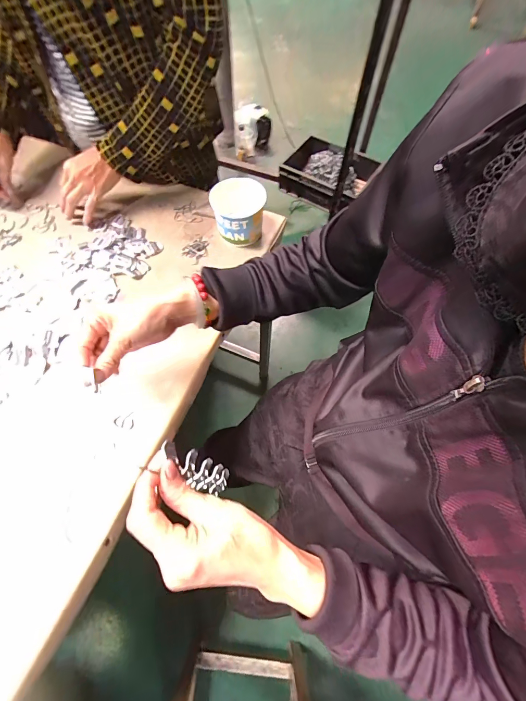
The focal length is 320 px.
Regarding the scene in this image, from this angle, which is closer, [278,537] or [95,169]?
[278,537]

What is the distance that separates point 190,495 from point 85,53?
0.64 meters

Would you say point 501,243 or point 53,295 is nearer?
point 501,243

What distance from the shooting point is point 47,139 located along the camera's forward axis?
2.332 ft

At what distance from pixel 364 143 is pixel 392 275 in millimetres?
1255

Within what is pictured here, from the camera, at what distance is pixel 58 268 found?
55.2 cm

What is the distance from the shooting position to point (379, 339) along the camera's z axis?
29.9cm

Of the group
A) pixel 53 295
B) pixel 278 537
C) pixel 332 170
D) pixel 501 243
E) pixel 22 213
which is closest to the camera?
pixel 501 243

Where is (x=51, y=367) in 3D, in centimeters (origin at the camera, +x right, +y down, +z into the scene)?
(-31.2, 2.6, 47.2)

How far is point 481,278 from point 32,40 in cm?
71.7

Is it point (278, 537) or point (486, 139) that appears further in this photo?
point (278, 537)

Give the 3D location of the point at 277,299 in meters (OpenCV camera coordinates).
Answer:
(0.019, -0.064, 0.405)

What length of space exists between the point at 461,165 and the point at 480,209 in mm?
26

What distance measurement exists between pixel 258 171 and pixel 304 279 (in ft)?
4.11

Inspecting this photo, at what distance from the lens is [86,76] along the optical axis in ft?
1.64

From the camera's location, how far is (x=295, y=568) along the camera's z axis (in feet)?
0.78

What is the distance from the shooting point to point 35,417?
0.44 m

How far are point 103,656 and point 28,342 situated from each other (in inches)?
39.76

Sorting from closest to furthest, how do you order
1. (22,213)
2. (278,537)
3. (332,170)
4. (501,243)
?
(501,243)
(278,537)
(22,213)
(332,170)

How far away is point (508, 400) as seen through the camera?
0.601 feet

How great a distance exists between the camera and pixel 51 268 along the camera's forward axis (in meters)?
0.55

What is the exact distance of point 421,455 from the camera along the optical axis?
0.769 ft

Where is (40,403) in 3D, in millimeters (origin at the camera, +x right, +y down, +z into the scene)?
(-312, 75, 449)
